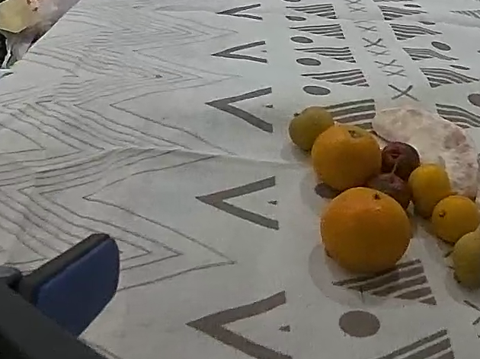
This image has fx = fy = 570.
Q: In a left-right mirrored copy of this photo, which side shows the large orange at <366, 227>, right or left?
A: left
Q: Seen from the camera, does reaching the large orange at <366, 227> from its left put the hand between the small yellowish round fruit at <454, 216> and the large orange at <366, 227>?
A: no
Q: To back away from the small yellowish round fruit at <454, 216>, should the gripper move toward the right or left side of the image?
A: left
